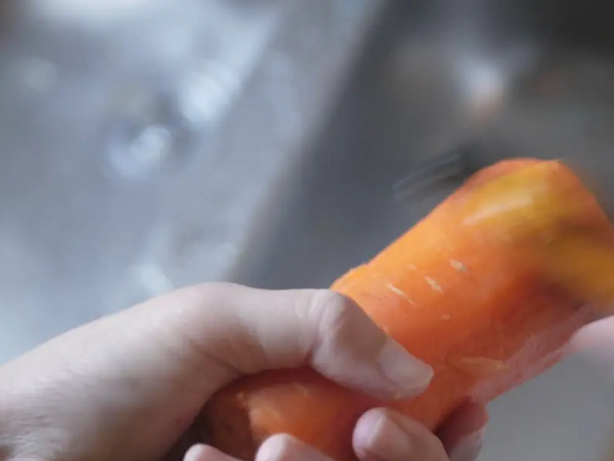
Measured in 3D, the distance from the point at (312, 134) to the carrot at (454, 308) is 18 cm.
The distance from the camera to the carrot at (454, 308) is 36 cm.
The scene depth at the point at (69, 312) is 52 cm.
The distance from the point at (128, 363) to the point at (69, 312) is 18 cm.
The point at (523, 261) appears at a camera distance of 36 cm.
